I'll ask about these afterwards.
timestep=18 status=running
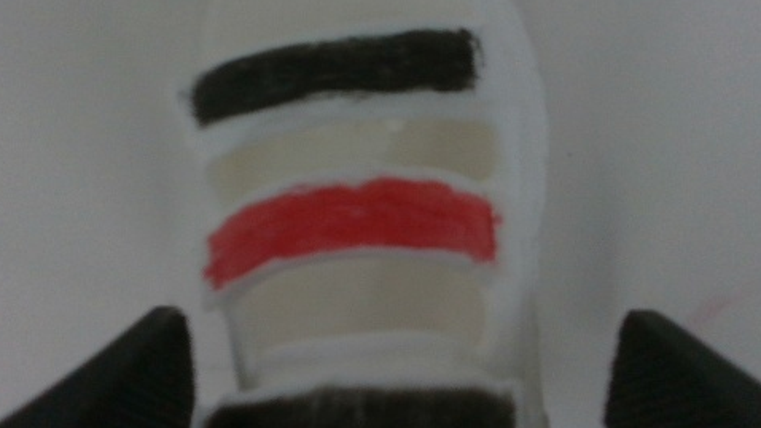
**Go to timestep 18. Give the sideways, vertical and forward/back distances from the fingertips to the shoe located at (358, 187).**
Left 0.006 metres, up 0.038 metres, back 0.016 metres

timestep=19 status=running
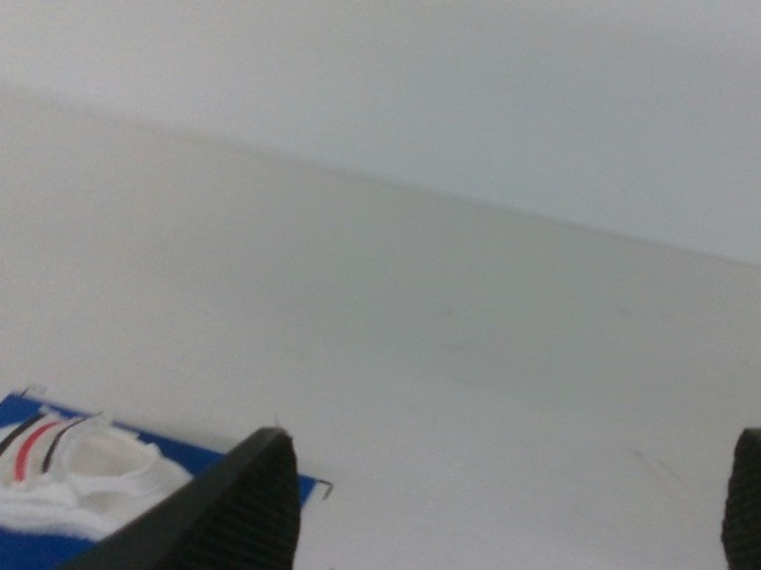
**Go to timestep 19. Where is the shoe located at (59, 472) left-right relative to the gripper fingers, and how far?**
Left 0.211 metres

